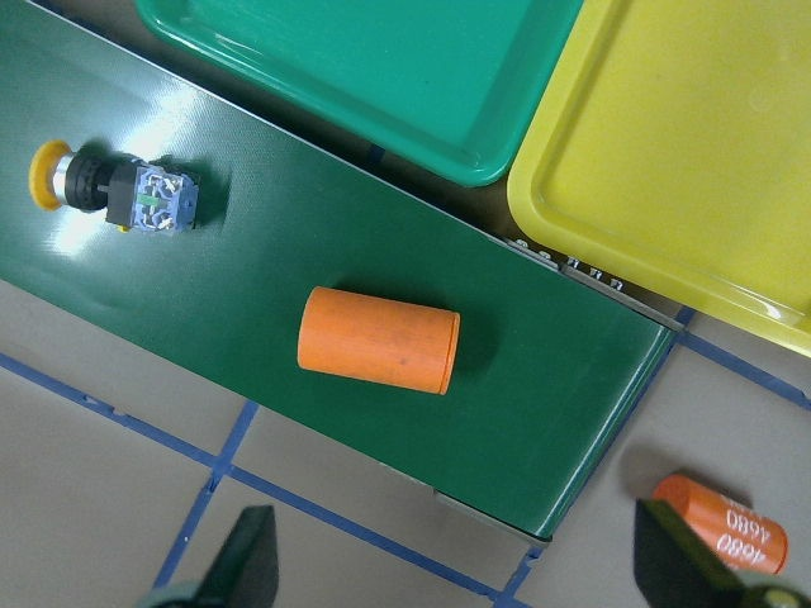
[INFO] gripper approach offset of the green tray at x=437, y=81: 23.5 cm
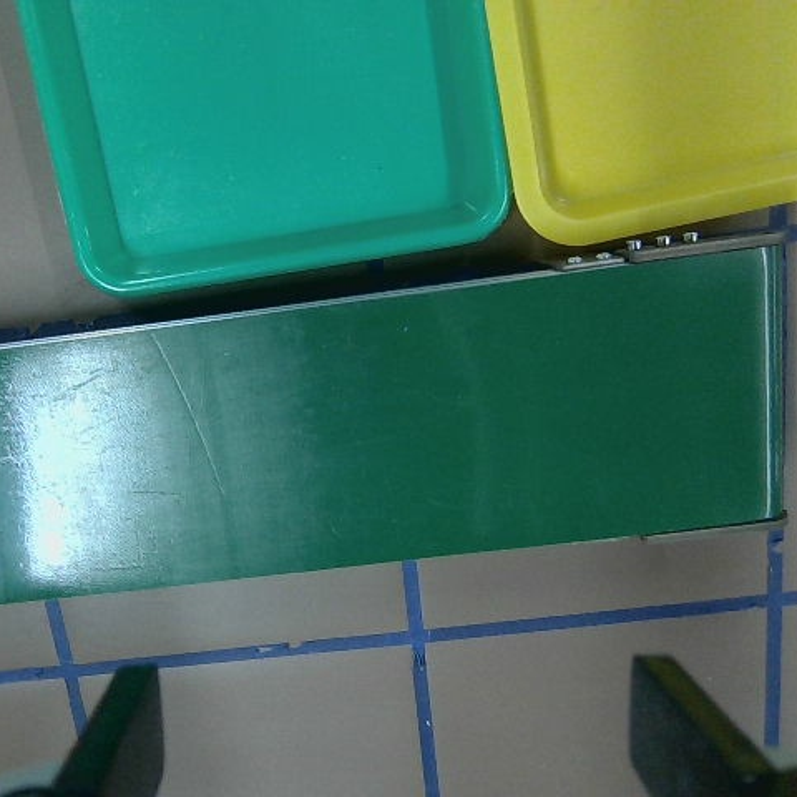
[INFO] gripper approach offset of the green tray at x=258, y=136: 30.8 cm
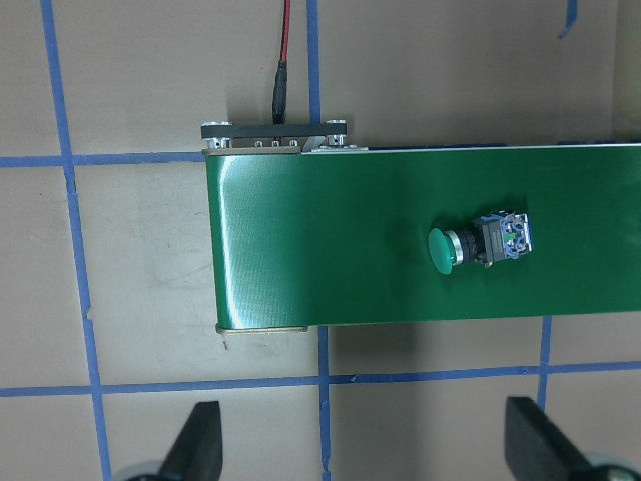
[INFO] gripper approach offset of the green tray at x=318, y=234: 23.9 cm
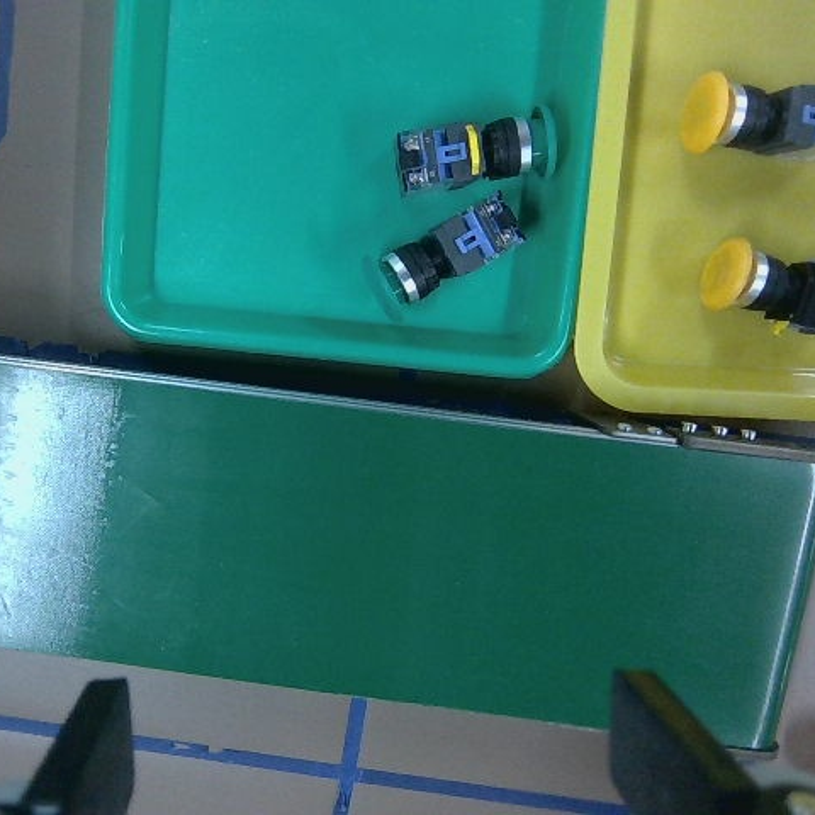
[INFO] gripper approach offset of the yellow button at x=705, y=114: 25.5 cm
